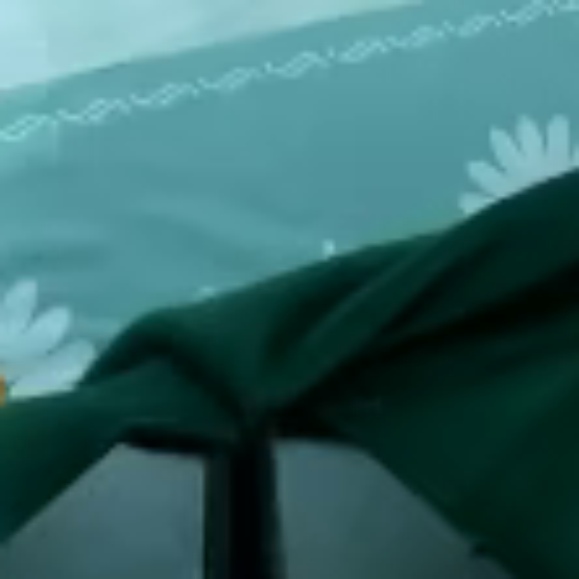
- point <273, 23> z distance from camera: 59.8 cm
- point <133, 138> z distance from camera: 56.4 cm
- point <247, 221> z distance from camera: 57.9 cm
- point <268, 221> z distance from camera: 58.2 cm
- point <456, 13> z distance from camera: 63.2 cm
